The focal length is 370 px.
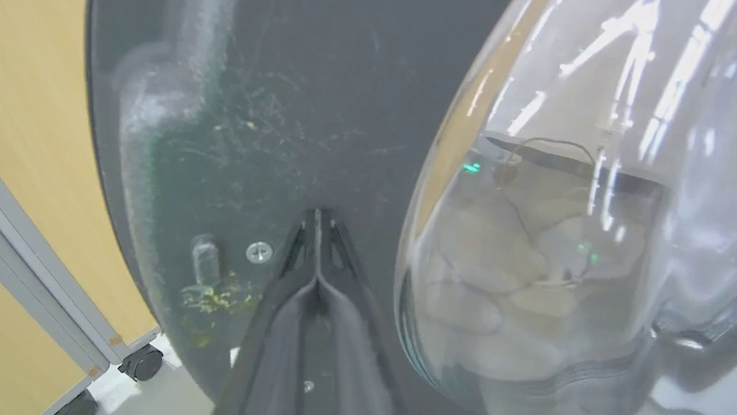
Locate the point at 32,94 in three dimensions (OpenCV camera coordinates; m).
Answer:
(-0.298, -0.101, 0.286)

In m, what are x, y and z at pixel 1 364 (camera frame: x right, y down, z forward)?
(-0.433, 0.189, 0.378)

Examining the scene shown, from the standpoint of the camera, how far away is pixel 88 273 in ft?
1.28

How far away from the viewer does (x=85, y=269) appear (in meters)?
0.39

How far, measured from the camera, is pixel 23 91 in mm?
278

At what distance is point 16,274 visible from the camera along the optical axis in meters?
0.34

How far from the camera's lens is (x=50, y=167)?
0.31 meters

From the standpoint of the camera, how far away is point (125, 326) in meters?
0.46

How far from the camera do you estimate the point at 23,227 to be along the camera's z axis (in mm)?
322

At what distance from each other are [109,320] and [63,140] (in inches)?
9.84

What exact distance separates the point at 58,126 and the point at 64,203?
3.10 inches

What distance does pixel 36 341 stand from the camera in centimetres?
39.3

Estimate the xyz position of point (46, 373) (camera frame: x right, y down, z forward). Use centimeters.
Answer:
(-41.2, 21.5, 42.1)

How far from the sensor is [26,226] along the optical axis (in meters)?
0.32
